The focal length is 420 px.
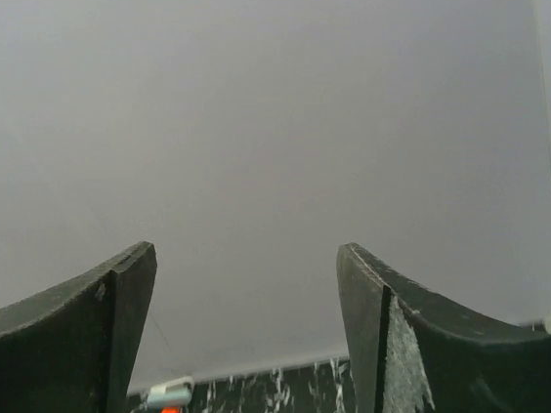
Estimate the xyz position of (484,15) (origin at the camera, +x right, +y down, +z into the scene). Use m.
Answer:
(0.274, -0.252, 0.555)

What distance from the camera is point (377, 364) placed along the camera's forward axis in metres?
0.10

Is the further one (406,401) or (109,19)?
(109,19)

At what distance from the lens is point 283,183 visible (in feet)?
2.33

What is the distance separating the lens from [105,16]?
60.8 cm

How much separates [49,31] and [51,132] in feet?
0.55

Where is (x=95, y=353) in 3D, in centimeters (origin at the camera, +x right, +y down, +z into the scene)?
(-4.0, 3.3, 9.4)

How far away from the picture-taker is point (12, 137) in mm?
725

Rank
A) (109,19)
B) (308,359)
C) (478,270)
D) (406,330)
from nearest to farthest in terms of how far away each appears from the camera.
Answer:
1. (406,330)
2. (109,19)
3. (478,270)
4. (308,359)

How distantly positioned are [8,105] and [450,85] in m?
0.71

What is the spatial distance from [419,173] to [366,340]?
60.9 centimetres

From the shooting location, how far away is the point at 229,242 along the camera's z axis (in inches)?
30.88

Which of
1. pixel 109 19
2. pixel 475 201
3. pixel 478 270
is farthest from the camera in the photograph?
pixel 478 270

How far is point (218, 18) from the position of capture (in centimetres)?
59.3

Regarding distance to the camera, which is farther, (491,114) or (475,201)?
(475,201)

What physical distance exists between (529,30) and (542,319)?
50.4 centimetres

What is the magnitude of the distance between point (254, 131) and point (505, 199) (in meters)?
0.42

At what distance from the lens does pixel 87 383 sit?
0.296 feet

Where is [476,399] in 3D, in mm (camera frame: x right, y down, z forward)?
(27, 26, 57)

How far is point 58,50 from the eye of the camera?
64.1 centimetres

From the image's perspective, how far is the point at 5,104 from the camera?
0.70 m

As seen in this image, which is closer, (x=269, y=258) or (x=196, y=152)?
(x=196, y=152)

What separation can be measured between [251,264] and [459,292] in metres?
0.38
